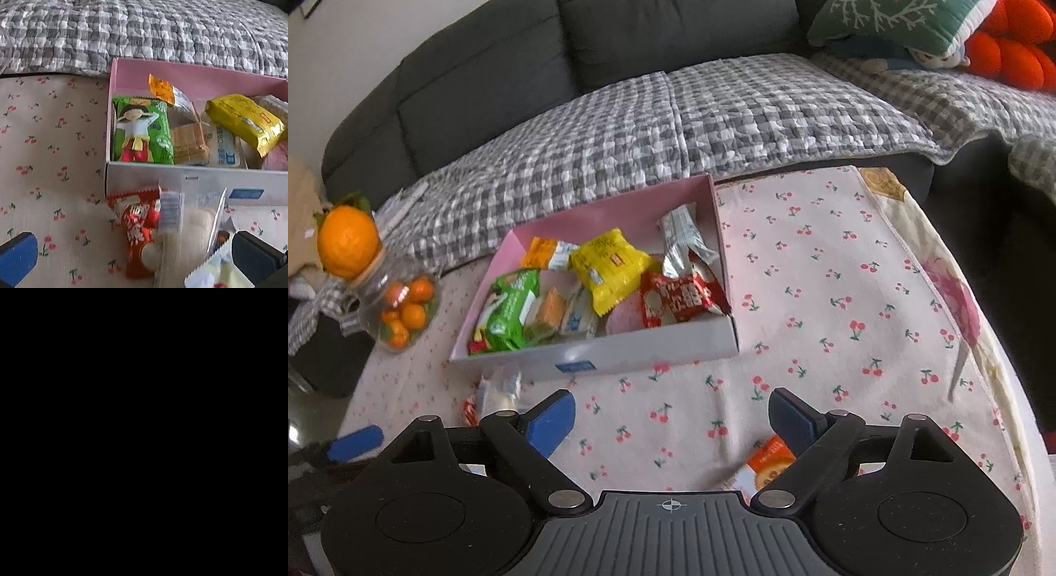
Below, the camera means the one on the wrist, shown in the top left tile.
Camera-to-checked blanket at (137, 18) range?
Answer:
42.9 centimetres
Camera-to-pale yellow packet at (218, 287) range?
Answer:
17.4 centimetres
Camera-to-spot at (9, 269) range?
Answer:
10.1 centimetres
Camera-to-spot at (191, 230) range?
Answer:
20.0 centimetres
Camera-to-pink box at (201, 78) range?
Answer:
39.3 centimetres
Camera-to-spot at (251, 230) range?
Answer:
24.5 centimetres
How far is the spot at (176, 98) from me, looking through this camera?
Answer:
34.5 centimetres
